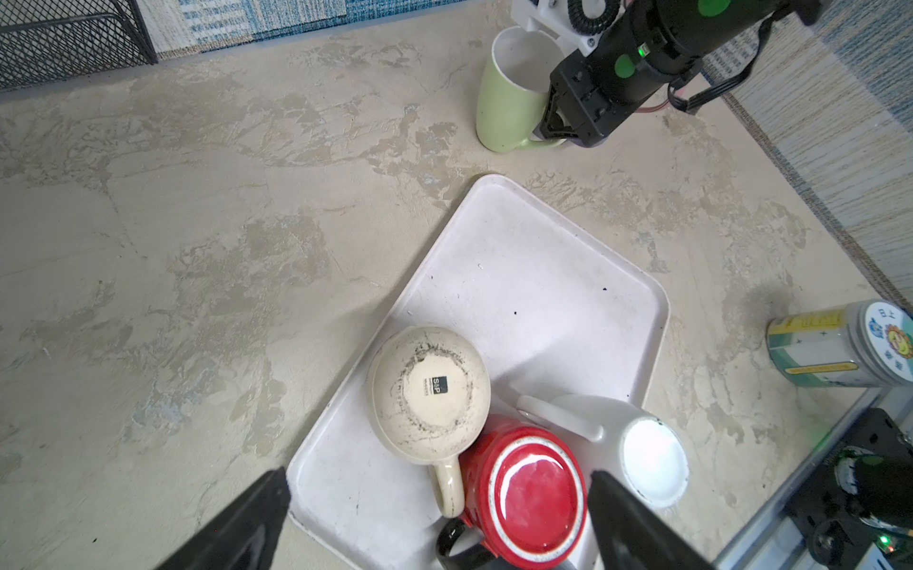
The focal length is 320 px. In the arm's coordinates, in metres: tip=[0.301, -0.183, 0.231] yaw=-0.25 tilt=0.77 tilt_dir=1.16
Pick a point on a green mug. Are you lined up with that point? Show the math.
Green mug: at (509, 99)
Spot straight below the gripper: (406, 413)
Offset right in the picture ≈ 0.102 m
Offset up in the picture ≈ 0.277 m
Picture right, in the arm's axes = (cos(yaw), sin(yaw)) = (cos(-0.25), sin(-0.25)) = (0.969, -0.247)
Picture up, in the arm's axes = (-sin(yaw), cos(yaw)) = (0.247, 0.969)
Move = offset right · picture right + offset up · picture up = 0.102 · (0.969, -0.247) + 0.277 · (0.247, 0.969) = (0.167, 0.243) m
Target = tip + move = (0.301, -0.183) + (0.167, 0.243) = (0.468, 0.060) m
Length of the move = √(0.167² + 0.243²) = 0.295 m
Lined up (within 0.02 m)? 0.295 ≥ 0.02, so no
